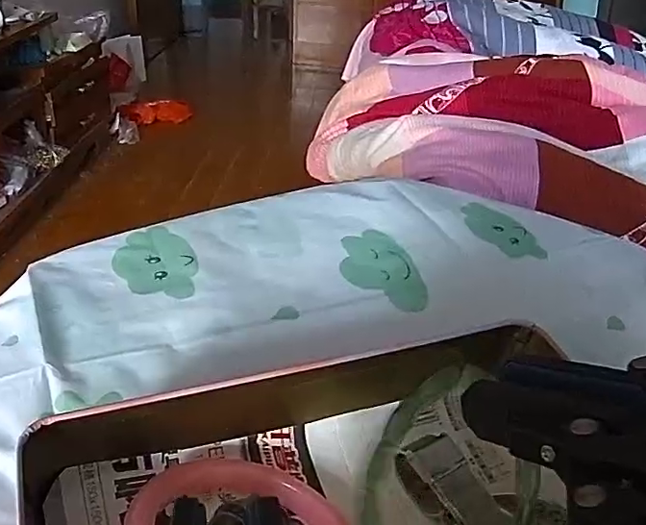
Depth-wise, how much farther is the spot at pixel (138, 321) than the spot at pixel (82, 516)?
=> Estimated 0.089 meters.
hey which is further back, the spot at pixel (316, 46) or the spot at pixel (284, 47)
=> Probably the spot at pixel (284, 47).
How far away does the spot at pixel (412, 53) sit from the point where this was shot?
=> About 1.104 meters.
